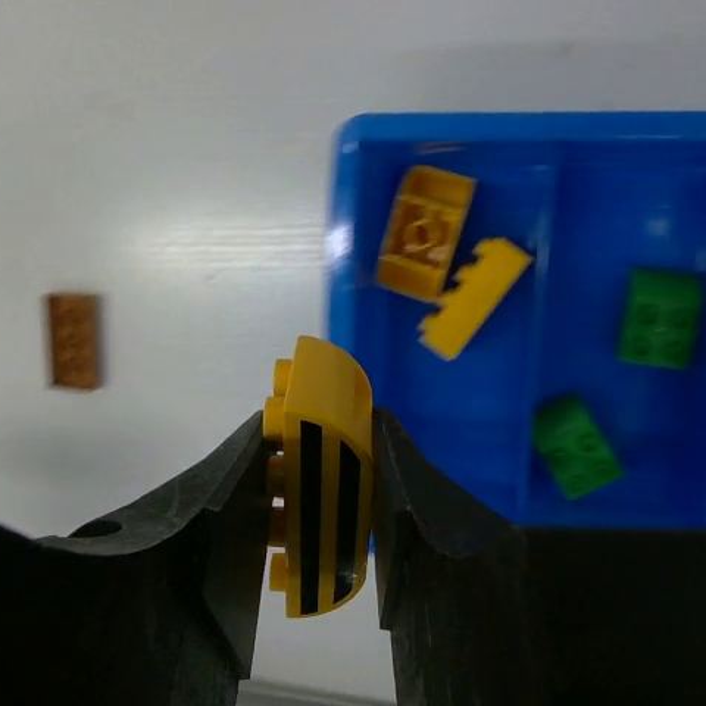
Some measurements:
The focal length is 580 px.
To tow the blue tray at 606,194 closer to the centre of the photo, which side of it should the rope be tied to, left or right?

left

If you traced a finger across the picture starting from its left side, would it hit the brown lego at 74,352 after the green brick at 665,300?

no

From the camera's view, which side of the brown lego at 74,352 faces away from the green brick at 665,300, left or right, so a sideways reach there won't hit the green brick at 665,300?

left

